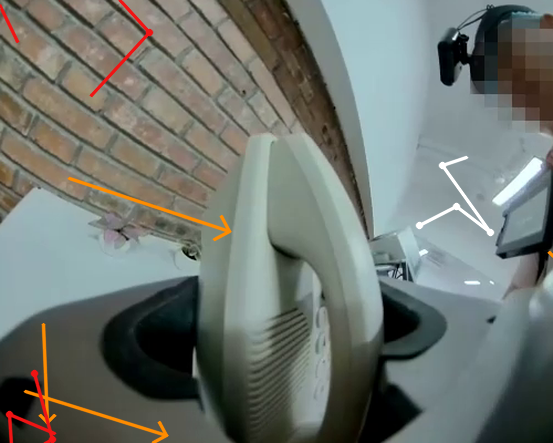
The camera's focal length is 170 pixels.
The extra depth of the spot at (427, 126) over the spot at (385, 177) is 50.3 cm.
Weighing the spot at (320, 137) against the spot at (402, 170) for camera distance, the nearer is the spot at (320, 137).
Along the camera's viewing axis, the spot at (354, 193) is 110.3 cm out.
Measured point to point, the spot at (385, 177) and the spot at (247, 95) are 112.4 cm apart.
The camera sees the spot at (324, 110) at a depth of 53.2 cm.
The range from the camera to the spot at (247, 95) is 34.7 cm.
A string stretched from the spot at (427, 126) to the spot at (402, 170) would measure 106.5 cm.
